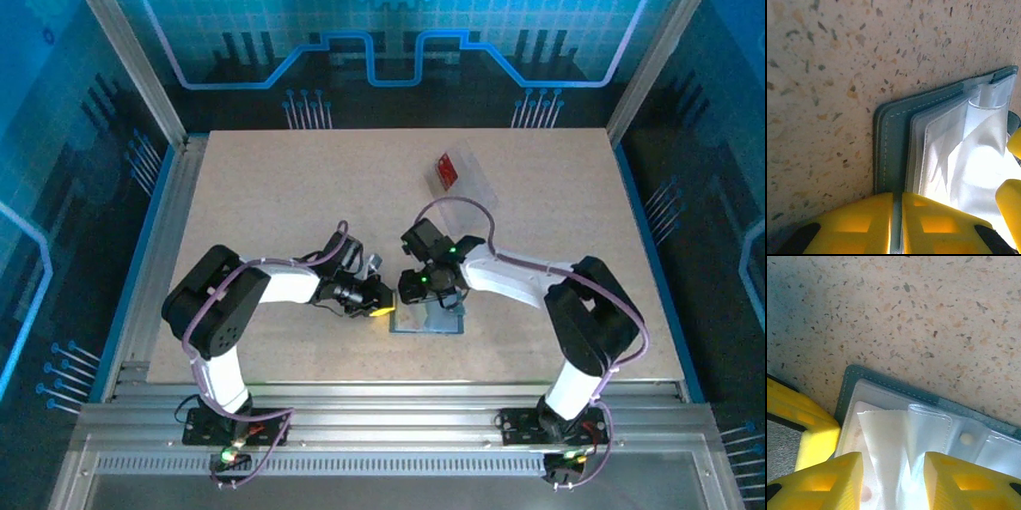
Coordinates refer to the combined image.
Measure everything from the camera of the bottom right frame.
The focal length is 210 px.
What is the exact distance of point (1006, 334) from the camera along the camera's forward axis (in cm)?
10.5

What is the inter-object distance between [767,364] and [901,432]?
0.11m

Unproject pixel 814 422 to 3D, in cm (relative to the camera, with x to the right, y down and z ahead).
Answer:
(-4.2, 2.0, 10.8)

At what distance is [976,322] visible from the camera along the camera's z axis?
108 mm

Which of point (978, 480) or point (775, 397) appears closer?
point (978, 480)

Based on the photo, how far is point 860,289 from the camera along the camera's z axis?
11.9 cm

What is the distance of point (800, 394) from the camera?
13.3cm

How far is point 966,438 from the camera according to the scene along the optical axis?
112mm

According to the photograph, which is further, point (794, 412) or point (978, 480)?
point (794, 412)

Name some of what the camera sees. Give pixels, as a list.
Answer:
- clear inner pockets [931, 425]

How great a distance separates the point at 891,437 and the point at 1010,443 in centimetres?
6.2

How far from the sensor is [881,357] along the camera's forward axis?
123 mm

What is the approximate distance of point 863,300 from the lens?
120 millimetres

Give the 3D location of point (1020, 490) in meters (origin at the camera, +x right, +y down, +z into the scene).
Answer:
(0.036, 0.031, 0.059)

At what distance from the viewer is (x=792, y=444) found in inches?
3.50

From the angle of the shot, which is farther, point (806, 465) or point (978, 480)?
point (806, 465)

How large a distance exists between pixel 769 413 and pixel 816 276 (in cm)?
8.7

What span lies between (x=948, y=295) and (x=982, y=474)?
0.283ft
